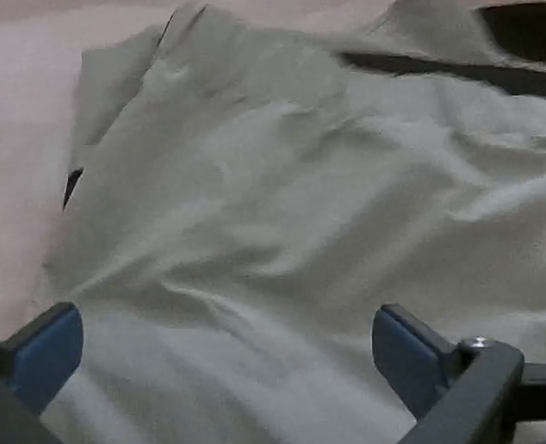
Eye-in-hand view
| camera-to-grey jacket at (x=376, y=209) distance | 25 cm |
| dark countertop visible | no |
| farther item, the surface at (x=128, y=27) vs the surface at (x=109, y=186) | the surface at (x=128, y=27) |
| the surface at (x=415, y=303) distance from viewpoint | 22 cm |
